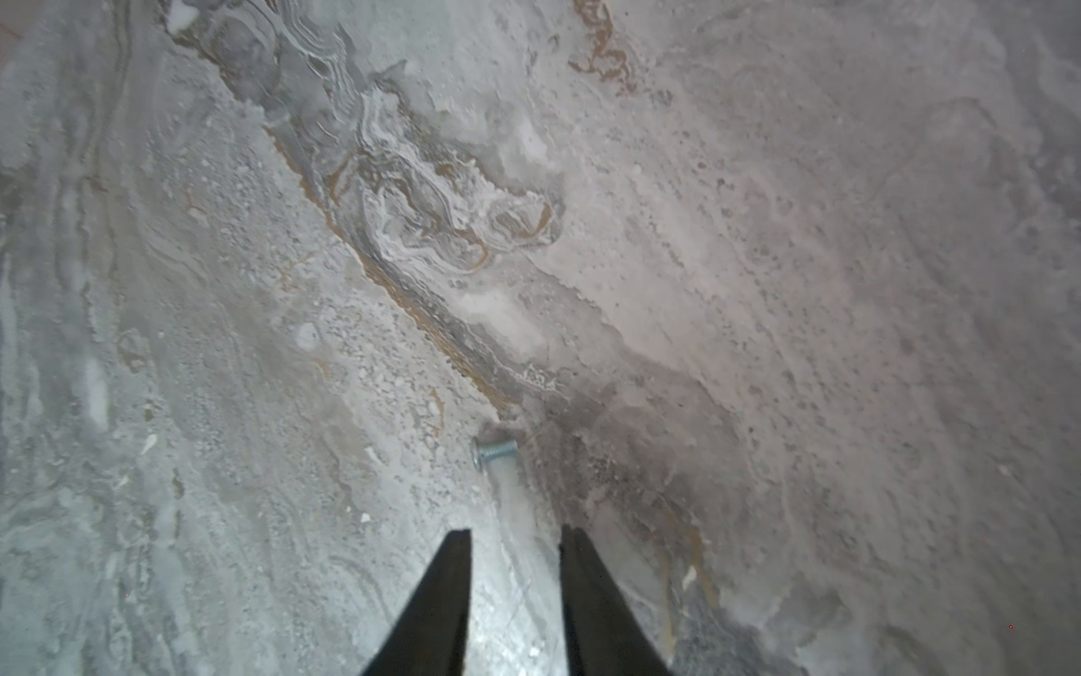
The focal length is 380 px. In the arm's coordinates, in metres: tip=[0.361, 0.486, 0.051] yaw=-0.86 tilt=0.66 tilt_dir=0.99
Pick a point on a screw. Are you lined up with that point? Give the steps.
Screw: pixel (486, 452)
Spot straight below the gripper: (541, 512)
Offset right in the image ≈ -0.020 m
Offset up in the image ≈ 0.017 m
Image right, in the arm's axes = (cos(yaw), sin(yaw)) = (cos(-0.86), sin(-0.86)) = (0.652, -0.758)
Image up, in the arm's axes = (-sin(yaw), cos(yaw)) = (0.758, 0.652)
Move = offset right × image right + offset up × image up = -0.020 × (0.652, -0.758) + 0.017 × (0.758, 0.652) = (0.000, 0.026) m
Target = tip + move = (0.361, 0.486) + (0.000, 0.026) = (0.361, 0.512) m
Distance to move = √(0.000² + 0.026²) = 0.026 m
Lined up (within 0.02 m)? 0.026 ≥ 0.02, so no
